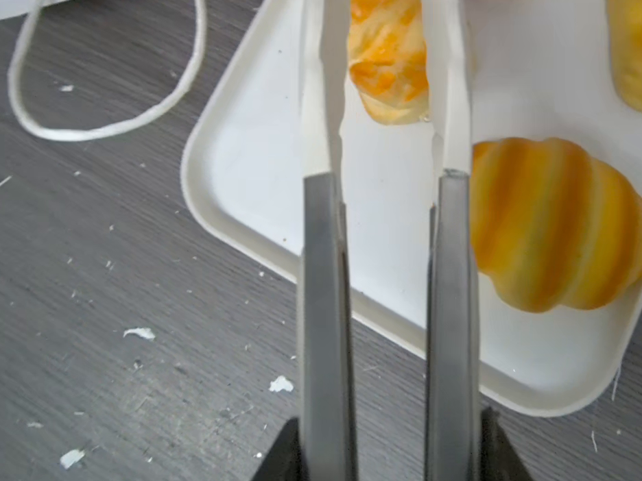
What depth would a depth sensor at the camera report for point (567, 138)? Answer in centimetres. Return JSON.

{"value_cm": 20.6}

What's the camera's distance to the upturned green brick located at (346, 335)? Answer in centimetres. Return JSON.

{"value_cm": null}

